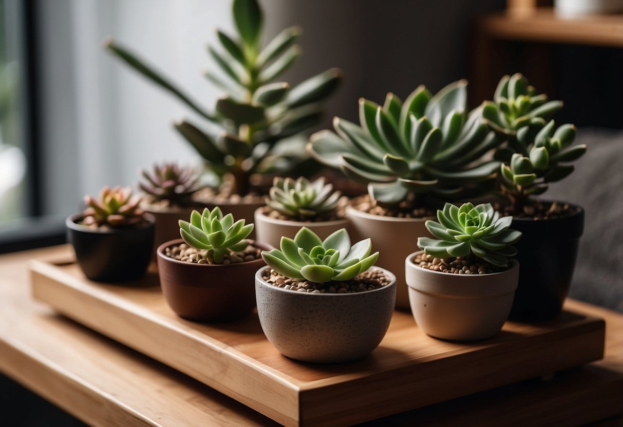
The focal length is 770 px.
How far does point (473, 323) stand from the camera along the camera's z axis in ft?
2.48

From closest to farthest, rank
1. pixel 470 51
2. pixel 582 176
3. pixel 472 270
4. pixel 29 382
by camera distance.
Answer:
pixel 472 270, pixel 29 382, pixel 582 176, pixel 470 51

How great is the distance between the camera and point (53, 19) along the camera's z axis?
1.87 meters

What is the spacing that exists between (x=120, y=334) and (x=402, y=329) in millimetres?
338

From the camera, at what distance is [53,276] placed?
103cm

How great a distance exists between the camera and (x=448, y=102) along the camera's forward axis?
3.04 ft

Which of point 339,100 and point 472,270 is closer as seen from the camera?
point 472,270

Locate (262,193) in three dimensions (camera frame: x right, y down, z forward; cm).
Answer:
(-7, -3, 112)

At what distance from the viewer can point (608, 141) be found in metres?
1.34

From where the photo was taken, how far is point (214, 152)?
1.07m

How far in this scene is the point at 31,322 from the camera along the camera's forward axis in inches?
41.4

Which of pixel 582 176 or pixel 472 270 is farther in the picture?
pixel 582 176

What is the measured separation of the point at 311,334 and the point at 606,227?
76cm

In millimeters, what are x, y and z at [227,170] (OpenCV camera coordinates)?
(-120, -62, 1104)

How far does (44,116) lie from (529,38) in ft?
3.86

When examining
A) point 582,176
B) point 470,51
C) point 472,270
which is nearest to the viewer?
point 472,270

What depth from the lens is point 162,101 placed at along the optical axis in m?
1.71

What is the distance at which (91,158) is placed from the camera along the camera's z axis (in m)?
1.89

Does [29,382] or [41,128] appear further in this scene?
[41,128]

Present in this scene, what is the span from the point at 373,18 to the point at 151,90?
544mm

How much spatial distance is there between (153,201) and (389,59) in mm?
695

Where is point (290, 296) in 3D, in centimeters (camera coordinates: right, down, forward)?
(-2, 7, 68)

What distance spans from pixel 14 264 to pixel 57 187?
630mm
